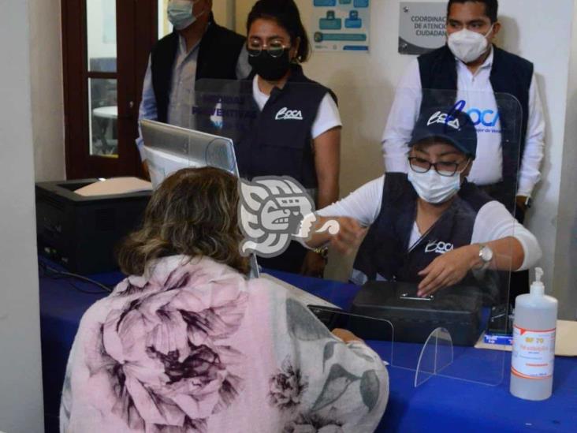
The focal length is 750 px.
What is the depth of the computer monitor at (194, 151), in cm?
182.9
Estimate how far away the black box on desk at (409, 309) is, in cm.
160.4
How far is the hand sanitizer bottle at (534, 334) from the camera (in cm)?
136.6
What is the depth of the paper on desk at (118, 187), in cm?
236.5
